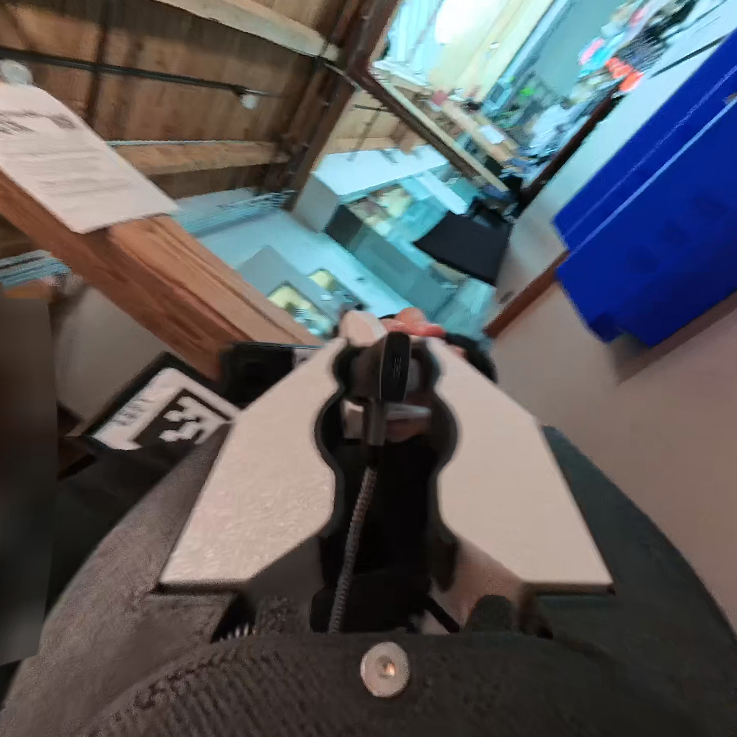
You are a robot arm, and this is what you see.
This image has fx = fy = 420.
Operator: depth from camera for the blue bin at (724, 159)
Robot: Looks like 25 cm.
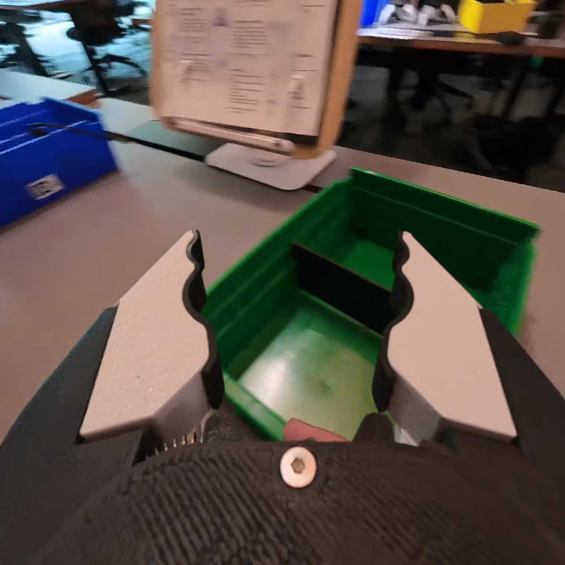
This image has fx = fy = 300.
Operator: depth from camera for the black divider at (339, 281)
Robot: Looks like 31 cm.
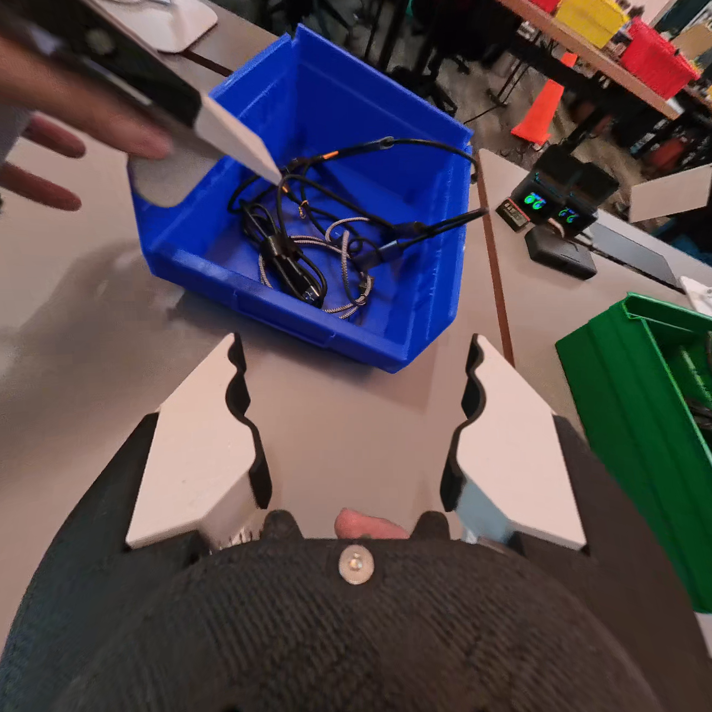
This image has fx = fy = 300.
Operator: depth from camera for the grey table at (346, 416)
Robot: Looks like 26 cm.
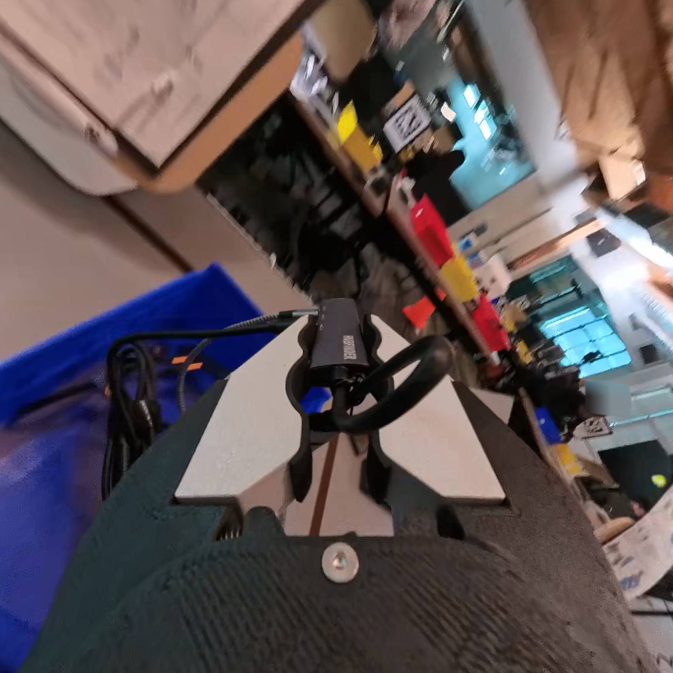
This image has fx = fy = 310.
Operator: depth from camera for the dark grey USB hub at (338, 342)
Robot: Looks like 12 cm.
